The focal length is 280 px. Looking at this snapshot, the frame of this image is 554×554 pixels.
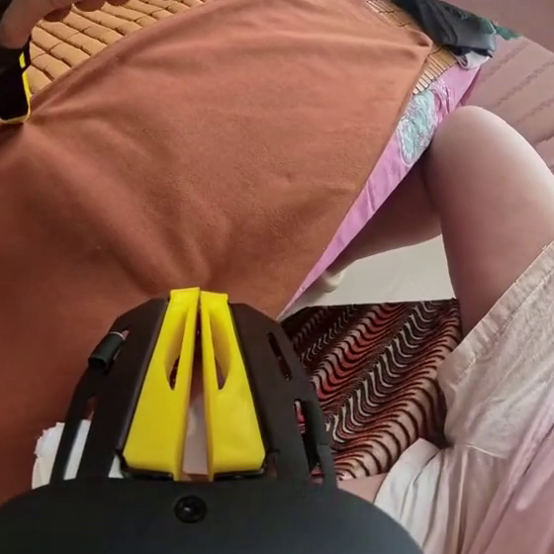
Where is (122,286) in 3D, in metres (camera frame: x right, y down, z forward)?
(-0.103, 0.006, 0.168)

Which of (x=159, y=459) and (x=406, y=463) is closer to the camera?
(x=159, y=459)

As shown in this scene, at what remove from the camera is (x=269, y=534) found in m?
0.041

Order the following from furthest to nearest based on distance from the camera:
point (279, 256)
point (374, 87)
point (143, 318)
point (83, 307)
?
1. point (374, 87)
2. point (279, 256)
3. point (83, 307)
4. point (143, 318)

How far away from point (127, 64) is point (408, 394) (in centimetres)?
45.7

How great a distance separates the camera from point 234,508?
44 mm

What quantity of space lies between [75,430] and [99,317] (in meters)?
0.125

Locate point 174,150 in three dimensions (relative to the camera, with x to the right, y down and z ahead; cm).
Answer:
(-7.3, -9.8, 19.1)

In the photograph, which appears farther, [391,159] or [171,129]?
[391,159]

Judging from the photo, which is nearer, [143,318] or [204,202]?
[143,318]

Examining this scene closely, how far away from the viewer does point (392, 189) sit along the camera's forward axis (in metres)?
0.328

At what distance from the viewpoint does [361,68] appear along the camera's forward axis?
0.988ft

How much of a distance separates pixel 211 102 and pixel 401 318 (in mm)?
371

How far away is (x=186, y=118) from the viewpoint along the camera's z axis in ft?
0.653

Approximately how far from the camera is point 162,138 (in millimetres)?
191

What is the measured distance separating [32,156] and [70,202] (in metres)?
0.062

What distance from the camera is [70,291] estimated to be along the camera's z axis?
0.504 ft

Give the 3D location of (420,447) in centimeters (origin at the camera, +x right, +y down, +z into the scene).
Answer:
(16.4, 17.2, 25.1)

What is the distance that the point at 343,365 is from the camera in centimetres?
41.4

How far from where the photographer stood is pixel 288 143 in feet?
0.741

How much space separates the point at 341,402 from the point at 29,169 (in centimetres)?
42.9

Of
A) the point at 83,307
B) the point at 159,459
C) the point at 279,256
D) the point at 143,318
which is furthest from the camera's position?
the point at 279,256

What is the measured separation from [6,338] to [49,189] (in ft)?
0.385
